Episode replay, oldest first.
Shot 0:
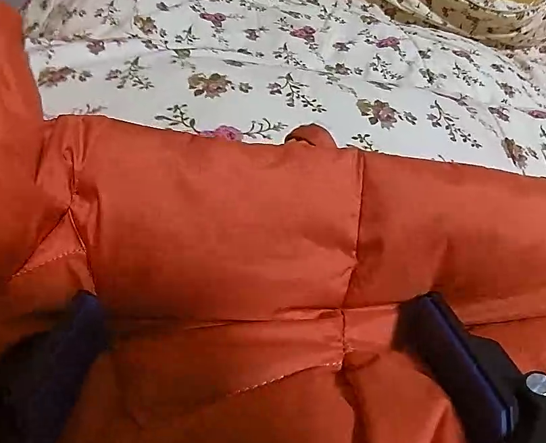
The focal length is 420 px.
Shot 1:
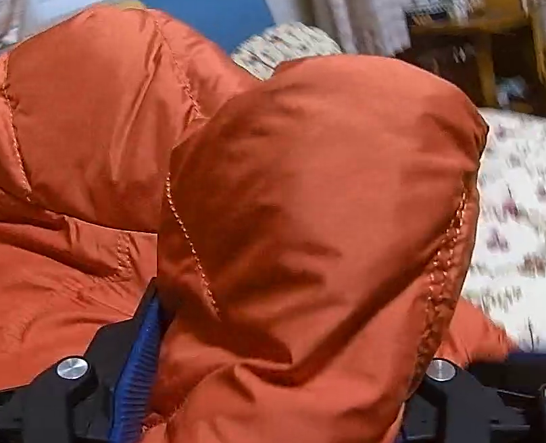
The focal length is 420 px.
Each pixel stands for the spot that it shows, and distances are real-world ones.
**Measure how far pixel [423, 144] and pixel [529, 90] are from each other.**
73.0 inches.

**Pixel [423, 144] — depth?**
3.2 inches.

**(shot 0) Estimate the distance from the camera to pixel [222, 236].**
4.1 inches.

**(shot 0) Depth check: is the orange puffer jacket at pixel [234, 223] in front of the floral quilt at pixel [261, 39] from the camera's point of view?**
Yes.

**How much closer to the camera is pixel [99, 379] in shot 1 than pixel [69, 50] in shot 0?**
6.7 inches.

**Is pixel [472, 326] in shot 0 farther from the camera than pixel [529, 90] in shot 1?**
No.

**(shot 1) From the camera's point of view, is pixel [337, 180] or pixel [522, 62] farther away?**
Pixel [522, 62].

